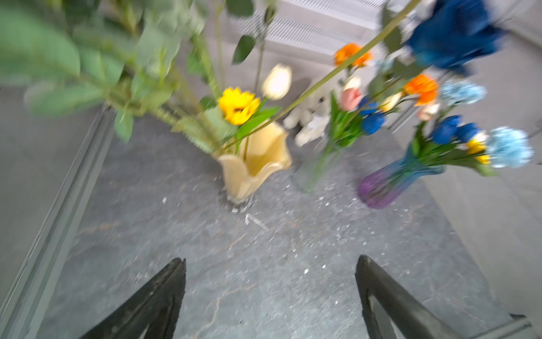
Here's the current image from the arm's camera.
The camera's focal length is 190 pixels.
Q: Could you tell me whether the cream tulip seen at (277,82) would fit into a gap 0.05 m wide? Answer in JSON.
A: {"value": true}
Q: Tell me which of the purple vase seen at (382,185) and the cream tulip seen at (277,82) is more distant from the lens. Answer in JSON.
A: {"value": "purple vase"}
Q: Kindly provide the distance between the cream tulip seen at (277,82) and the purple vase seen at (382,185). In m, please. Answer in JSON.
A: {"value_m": 0.492}
